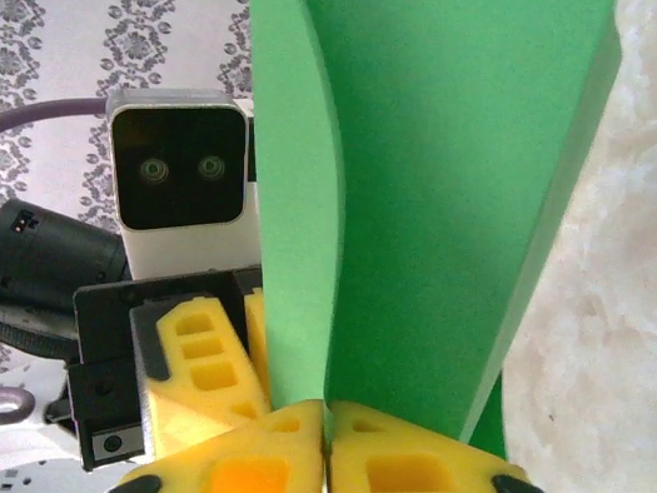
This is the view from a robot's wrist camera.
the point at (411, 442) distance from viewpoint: 7 cm
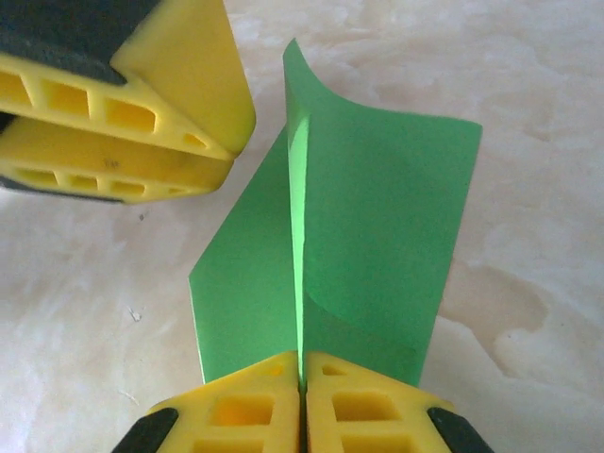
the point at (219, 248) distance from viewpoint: 16 cm
